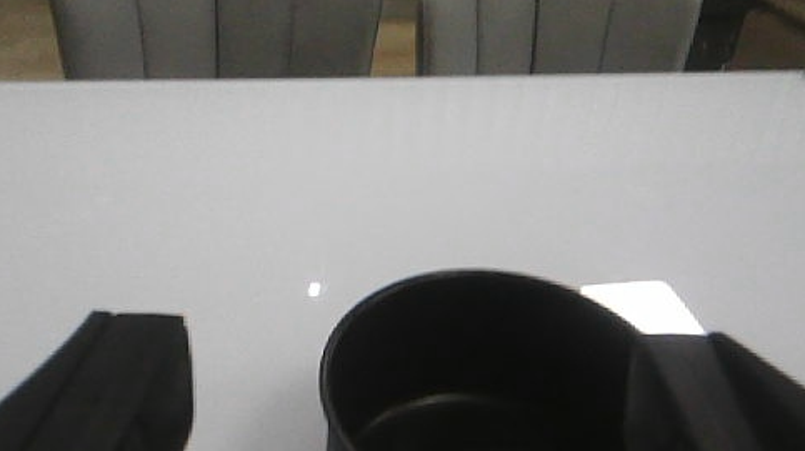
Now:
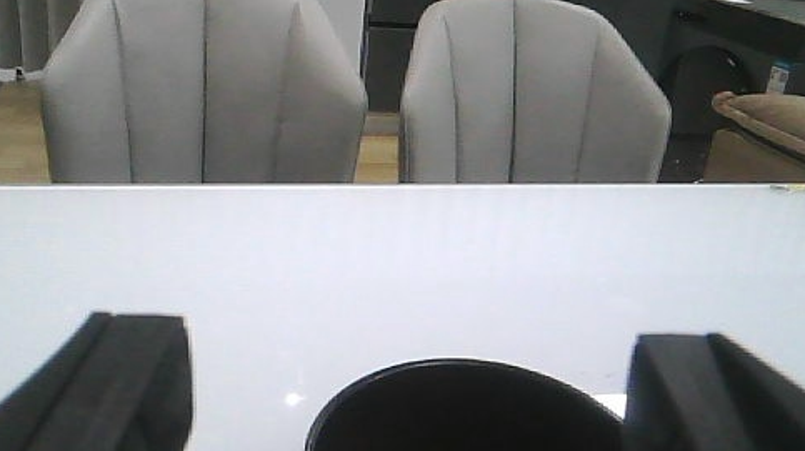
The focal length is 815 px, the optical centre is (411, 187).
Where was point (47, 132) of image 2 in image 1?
[57, 22]
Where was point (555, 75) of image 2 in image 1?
out of view
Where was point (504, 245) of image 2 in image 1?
[523, 142]
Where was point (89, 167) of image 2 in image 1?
[100, 60]
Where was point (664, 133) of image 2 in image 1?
[693, 15]
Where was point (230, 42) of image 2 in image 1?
out of view
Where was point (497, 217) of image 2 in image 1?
[516, 111]
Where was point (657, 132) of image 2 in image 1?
[686, 14]
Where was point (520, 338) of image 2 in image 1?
[538, 240]
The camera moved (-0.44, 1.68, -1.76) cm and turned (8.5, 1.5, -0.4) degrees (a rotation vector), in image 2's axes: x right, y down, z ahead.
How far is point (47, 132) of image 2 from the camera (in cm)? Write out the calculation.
Same point in image 1: (57, 22)
Lens distortion: small
With the camera's turn undone = (57, 22) rotated by (-8.5, -1.5, 0.4) degrees = (39, 141)
Shift in y = 141 - 132 = 9 px, too small to triangulate
Estimated depth ≈ 119.7 cm
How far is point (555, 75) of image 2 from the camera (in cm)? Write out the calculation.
Same point in image 1: out of view, so can't triangulate
Estimated depth ≈ 143.9 cm
